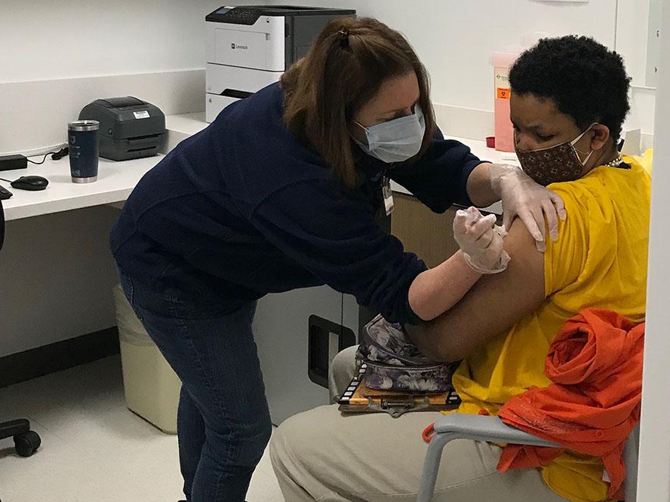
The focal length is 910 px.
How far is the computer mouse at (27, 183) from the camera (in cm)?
257.0
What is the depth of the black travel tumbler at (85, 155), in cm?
264.1
